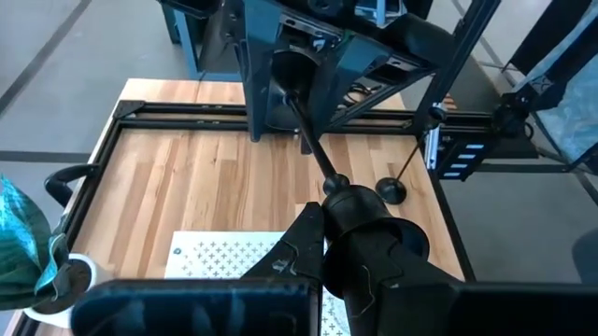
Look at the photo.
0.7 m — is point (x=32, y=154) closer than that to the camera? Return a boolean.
False

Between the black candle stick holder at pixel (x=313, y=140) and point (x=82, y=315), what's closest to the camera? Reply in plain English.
Checking the black candle stick holder at pixel (x=313, y=140) against point (x=82, y=315), the one with less depth is point (x=82, y=315).

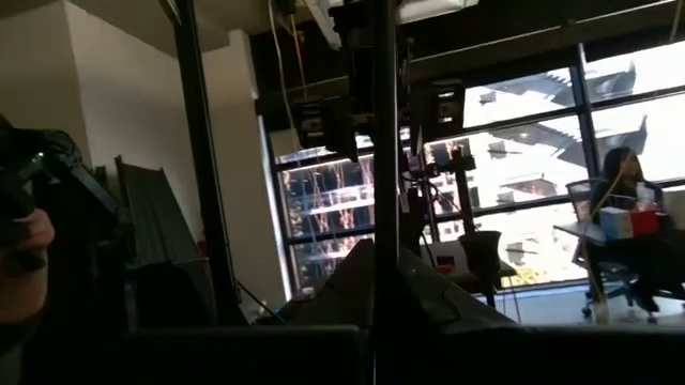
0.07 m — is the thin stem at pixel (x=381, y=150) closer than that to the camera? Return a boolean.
False

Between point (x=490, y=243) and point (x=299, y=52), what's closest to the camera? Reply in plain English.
Checking point (x=490, y=243) against point (x=299, y=52), the one with less depth is point (x=490, y=243).

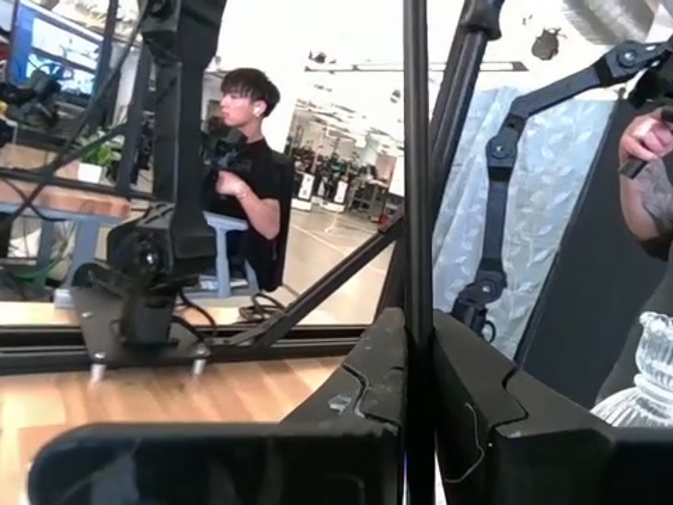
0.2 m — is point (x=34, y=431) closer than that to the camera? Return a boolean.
False

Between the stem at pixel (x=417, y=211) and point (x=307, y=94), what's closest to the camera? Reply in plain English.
Checking the stem at pixel (x=417, y=211) against point (x=307, y=94), the one with less depth is the stem at pixel (x=417, y=211).

